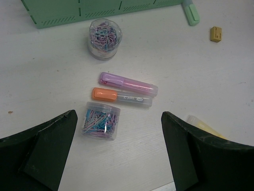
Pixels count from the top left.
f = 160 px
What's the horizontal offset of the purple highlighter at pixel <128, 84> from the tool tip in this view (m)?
right by 0.012 m
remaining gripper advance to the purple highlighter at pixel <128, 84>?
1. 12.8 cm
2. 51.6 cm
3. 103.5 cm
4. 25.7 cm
1
